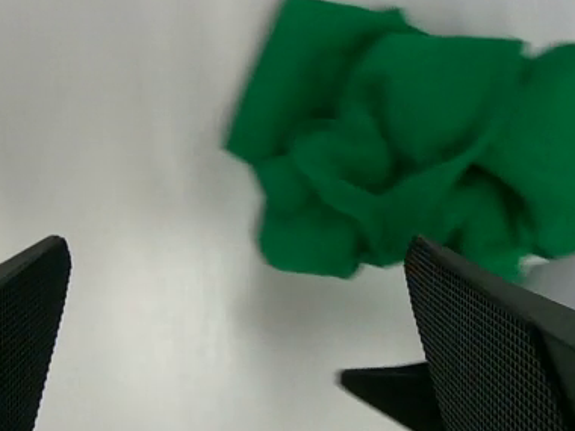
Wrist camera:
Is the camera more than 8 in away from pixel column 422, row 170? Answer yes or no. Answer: yes
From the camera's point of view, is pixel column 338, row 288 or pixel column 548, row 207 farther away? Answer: pixel column 338, row 288
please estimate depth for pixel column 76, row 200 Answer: 15.1 in
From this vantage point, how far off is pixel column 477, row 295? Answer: 4.4 in
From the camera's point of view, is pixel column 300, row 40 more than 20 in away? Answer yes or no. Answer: no
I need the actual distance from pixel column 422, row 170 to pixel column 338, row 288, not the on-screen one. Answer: 6.0 in
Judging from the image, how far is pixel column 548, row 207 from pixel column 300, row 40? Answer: 7.3 in
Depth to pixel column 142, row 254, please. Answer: 15.6 in
